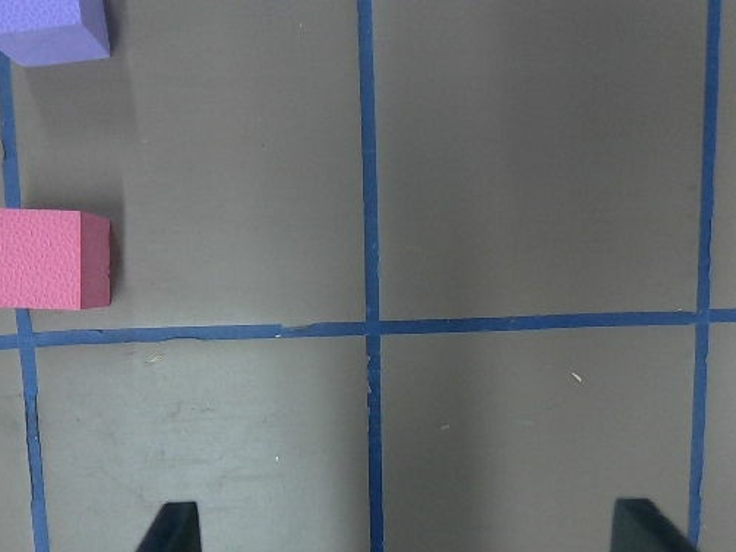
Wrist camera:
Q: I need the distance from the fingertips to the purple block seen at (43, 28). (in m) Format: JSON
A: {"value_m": 0.374}
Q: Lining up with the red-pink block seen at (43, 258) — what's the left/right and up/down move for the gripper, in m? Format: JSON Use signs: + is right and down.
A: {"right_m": -0.204, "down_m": -0.040}
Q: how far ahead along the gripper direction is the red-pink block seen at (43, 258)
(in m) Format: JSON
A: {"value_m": 0.258}
